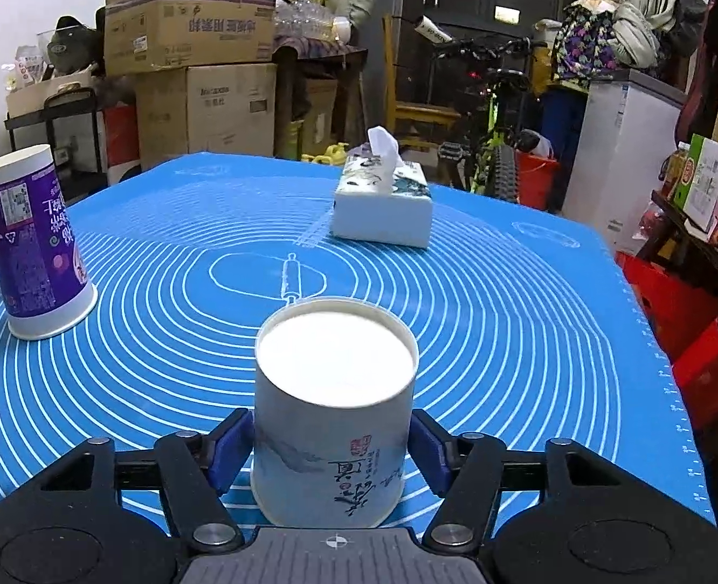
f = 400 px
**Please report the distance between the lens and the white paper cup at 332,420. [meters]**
Approx. 0.094 meters.

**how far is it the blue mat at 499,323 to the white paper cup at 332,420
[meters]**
Approx. 0.206 meters.

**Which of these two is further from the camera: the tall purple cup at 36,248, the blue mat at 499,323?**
The blue mat.

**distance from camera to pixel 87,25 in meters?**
Approx. 0.865 meters.

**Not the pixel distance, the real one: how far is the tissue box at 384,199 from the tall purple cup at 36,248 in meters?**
Approx. 0.269 meters.

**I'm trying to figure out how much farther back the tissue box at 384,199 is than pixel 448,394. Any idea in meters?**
Approx. 0.129 meters.

